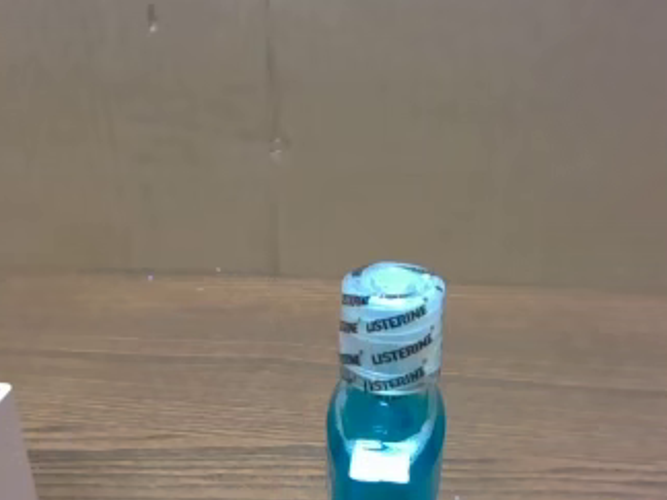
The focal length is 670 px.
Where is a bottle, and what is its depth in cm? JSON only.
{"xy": [385, 404], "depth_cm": 19.7}
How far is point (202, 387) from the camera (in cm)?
47.0
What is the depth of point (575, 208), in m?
0.56
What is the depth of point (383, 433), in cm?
19.8
